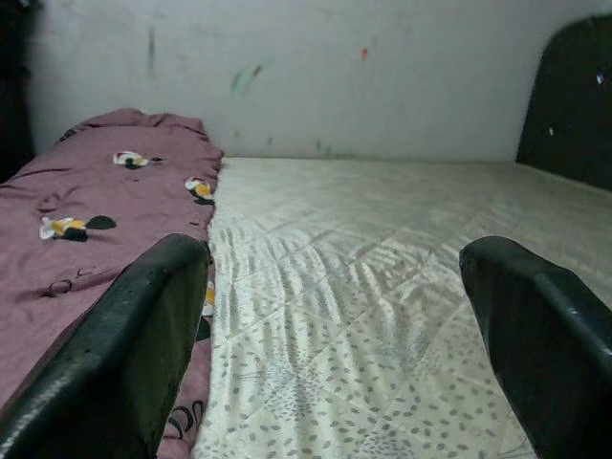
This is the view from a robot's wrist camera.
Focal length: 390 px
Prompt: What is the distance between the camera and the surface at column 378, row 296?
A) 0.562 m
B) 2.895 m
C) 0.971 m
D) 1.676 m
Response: A

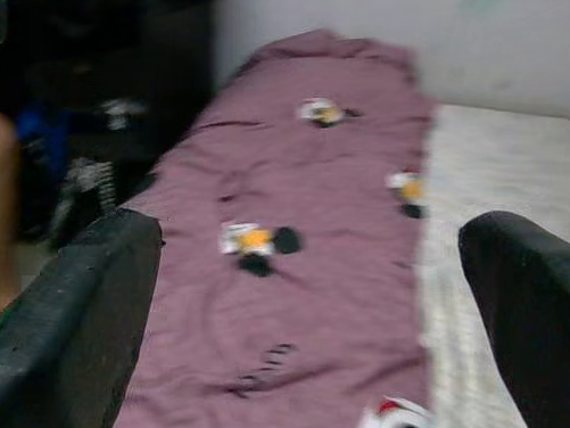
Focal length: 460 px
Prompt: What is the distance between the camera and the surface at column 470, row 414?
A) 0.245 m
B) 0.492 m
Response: B

